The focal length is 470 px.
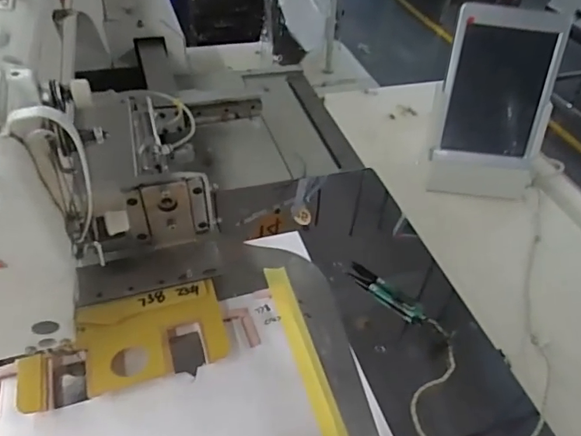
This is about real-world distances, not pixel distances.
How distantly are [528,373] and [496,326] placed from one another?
0.231ft

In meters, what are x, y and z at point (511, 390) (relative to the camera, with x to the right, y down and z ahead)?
(0.227, 0.177, 0.457)

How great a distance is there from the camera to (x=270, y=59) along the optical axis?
3.427 ft

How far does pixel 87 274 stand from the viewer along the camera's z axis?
1.641 ft

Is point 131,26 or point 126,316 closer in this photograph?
point 126,316

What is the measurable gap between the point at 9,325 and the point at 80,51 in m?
0.538

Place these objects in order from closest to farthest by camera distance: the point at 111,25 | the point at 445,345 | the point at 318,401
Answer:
the point at 318,401
the point at 445,345
the point at 111,25

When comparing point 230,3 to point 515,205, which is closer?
point 515,205

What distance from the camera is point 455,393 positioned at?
447mm

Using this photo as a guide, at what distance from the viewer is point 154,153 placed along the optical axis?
1.827 ft

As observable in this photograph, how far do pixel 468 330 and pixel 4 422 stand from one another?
0.456m

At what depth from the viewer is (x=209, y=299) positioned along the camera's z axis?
489mm

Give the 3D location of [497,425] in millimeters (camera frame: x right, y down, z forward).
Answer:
(197, 198, 424)

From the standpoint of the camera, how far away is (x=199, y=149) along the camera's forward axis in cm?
71.0

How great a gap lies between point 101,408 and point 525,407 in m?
0.406

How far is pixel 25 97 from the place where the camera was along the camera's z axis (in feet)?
1.096

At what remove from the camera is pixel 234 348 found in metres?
0.475

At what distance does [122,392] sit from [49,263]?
0.589 feet

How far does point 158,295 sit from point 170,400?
10.6 cm

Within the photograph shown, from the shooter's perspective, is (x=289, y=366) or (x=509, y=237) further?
(x=509, y=237)

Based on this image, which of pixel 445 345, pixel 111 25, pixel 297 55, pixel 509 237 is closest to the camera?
pixel 445 345

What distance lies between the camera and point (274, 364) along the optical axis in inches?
18.45

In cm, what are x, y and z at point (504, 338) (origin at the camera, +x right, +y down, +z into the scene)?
(24.9, 14.0, 52.1)
